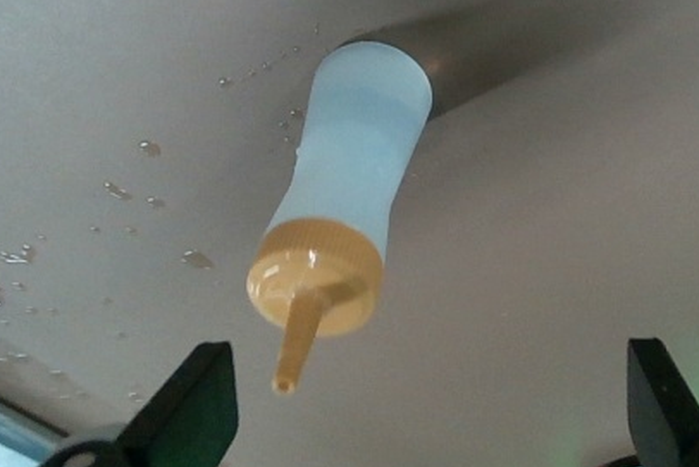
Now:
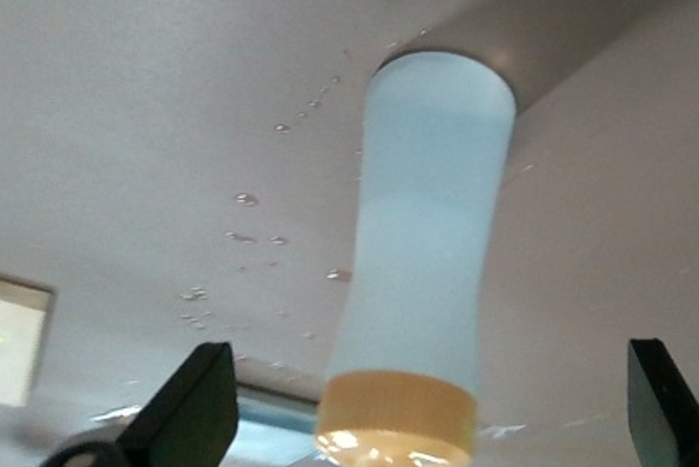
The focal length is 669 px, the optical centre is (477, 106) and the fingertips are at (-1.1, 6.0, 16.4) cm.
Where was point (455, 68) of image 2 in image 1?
[400, 60]
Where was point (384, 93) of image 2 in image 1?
[340, 63]
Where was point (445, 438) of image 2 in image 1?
[367, 275]
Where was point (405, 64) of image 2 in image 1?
[362, 48]
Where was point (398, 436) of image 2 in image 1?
[332, 261]
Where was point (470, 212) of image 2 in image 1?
[395, 155]
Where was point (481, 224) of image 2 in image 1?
[400, 167]
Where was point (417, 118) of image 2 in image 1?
[365, 83]
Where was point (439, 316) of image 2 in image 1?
[368, 204]
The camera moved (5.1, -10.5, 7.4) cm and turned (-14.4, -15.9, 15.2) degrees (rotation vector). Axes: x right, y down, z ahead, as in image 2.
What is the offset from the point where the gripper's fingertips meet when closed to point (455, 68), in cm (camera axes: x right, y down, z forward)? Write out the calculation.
Match in image 1: (400, 60)
Lens distortion: small
Corrected for the turn = (400, 60) rotated by (14.4, 15.9, -15.2) degrees = (553, -117)
Disparity in y = -117 − 68 = -185 px
Pixels from centre = -117 − 106 = -223 px
Depth = (focal length × move down − pixels from centre × move ahead) / disparity = (669 × (-10.5) − (-223) × 7.4) / (-185) = (-7024.5 − (-1650.2)) / (-185) = -5374.3 / (-185) = 29.1 cm
Right of the camera = (x − centre x) × depth / focal length = (455 − 477) × 29.1 / 669 = -1.0 cm
Down from the camera = (y − centre y) × depth / focal length = (68 − 106) × 29.1 / 669 = -1.7 cm
Offset = (right, down, depth) − fingertips = (-1.0, -1.7, 29.1) − (-1.1, 6.0, 16.4) = (0.1, -7.7, 12.7) cm
Would the fingertips close on that exact spot? no
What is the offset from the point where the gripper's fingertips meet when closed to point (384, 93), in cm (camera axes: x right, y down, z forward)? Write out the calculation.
Match in image 1: (340, 63)
Lens distortion: small
Corrected for the turn = (340, 63) rotated by (14.4, 15.9, -15.2) degrees = (495, -94)
Disparity in y = -94 − 93 = -187 px
Pixels from centre = -94 − 106 = -200 px
Depth = (focal length × move down − pixels from centre × move ahead) / disparity = (669 × (-10.5) − (-200) × 7.4) / (-187) = (-7024.5 − (-1480)) / (-187) = -5544.5 / (-187) = 29.6 cm
Right of the camera = (x − centre x) × depth / focal length = (384 − 477) × 29.6 / 669 = -4.1 cm
Down from the camera = (y − centre y) × depth / focal length = (93 − 106) × 29.6 / 669 = -0.6 cm
Offset = (right, down, depth) − fingertips = (-4.1, -0.6, 29.6) − (-1.1, 6.0, 16.4) = (-3.0, -6.6, 13.2) cm
Would the fingertips close on that exact spot? no
